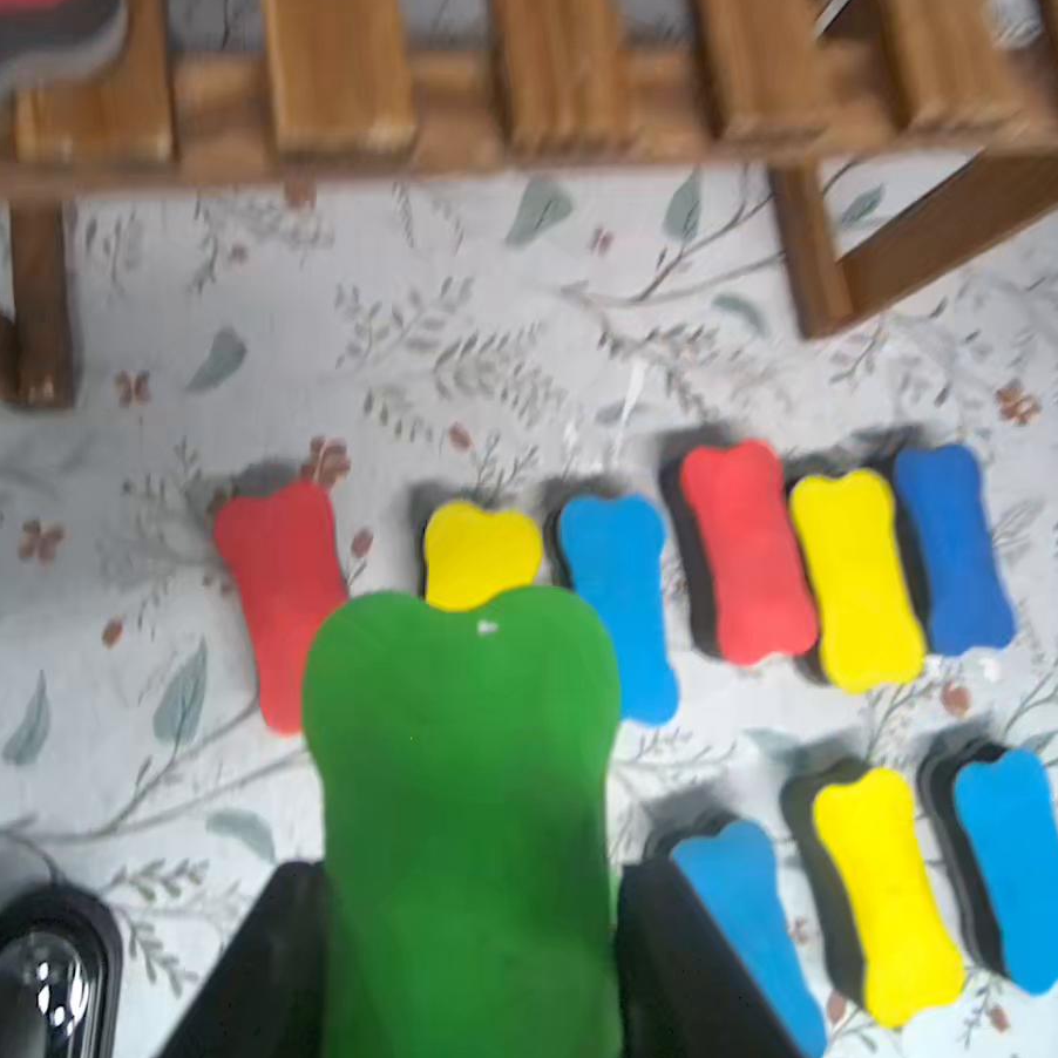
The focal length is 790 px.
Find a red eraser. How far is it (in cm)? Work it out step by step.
Position in the image: (728, 480)
Opposite edges: (708, 561), (796, 540)
Apparent size = √((796 − 708)² + (561 − 540)²) = 90 px
Actual size ≈ 3.3 cm
Depth = focal length × actual size ÷ apparent size = 790 × 3.3 ÷ 90 = 29.0 cm
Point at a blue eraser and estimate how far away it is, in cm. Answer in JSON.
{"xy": [940, 475], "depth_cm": 28.5}
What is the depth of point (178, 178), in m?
0.137
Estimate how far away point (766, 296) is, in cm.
31.0
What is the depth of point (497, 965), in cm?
8.1
